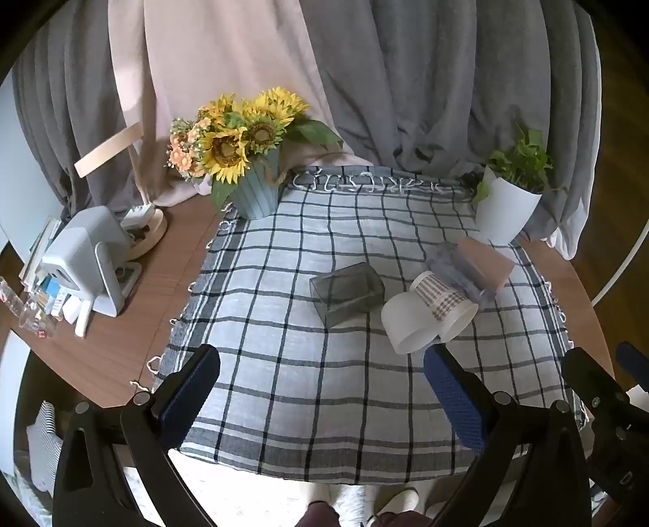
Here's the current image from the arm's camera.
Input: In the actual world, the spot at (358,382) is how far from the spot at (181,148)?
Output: 44.1 cm
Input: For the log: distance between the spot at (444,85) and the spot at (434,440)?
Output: 60.3 cm
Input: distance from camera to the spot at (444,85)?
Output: 34.5 cm
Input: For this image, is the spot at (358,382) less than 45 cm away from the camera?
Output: yes
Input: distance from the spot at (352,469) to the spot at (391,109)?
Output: 61.9 cm
